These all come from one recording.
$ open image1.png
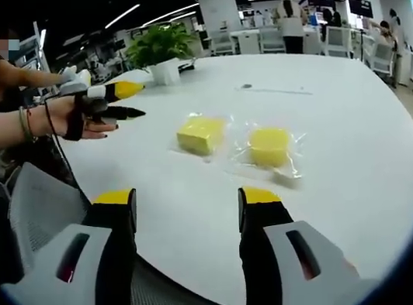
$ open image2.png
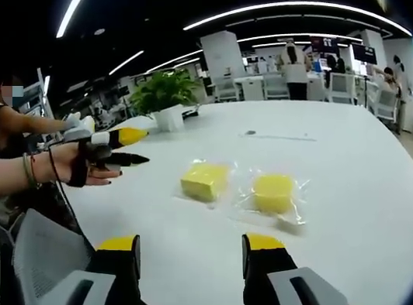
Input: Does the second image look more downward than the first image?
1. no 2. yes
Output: 1. no
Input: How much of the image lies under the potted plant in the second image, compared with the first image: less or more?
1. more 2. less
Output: 2. less
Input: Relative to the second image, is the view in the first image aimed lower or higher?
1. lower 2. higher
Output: 1. lower
